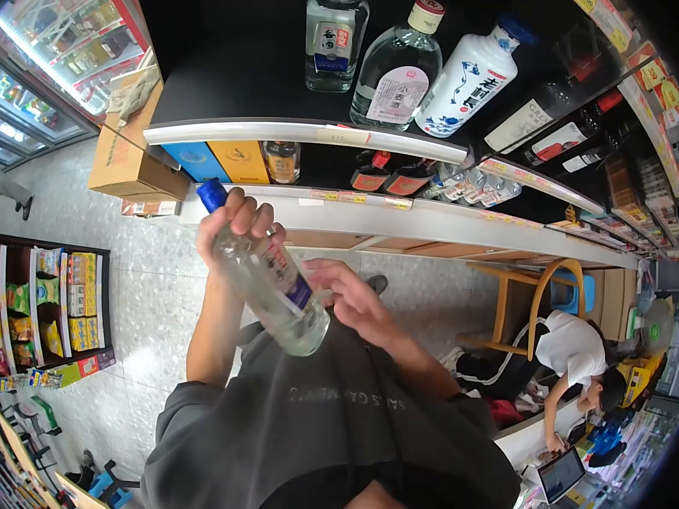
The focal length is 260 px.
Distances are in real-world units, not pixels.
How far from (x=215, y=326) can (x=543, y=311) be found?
52.05 inches

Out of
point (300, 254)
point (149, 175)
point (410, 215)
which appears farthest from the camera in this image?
point (300, 254)

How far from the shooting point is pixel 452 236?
2.588ft

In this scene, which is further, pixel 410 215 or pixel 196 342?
pixel 410 215

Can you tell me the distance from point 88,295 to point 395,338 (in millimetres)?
1681

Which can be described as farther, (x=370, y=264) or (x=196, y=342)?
(x=370, y=264)

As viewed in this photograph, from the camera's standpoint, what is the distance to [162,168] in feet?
1.53

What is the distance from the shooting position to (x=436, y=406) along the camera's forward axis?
0.28 m

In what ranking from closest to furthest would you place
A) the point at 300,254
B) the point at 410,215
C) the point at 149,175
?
the point at 149,175 → the point at 410,215 → the point at 300,254

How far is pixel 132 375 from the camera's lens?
117.9cm

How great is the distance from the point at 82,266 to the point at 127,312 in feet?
1.44

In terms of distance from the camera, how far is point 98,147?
385 mm

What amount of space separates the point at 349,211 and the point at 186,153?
0.43 meters

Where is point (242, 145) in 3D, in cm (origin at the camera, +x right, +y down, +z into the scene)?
(-17.8, -20.5, 43.1)

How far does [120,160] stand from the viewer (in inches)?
15.39

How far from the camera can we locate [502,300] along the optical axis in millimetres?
1189

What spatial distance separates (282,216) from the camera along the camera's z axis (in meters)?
0.69

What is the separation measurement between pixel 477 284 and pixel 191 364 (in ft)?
5.62

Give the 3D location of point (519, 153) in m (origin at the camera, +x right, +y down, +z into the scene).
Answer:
(0.330, -0.180, 0.363)

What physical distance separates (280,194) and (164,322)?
4.032ft

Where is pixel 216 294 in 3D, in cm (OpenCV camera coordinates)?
(-16.1, 5.3, 31.4)

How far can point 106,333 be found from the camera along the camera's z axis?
1.12 metres

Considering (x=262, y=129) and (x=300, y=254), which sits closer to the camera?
(x=262, y=129)
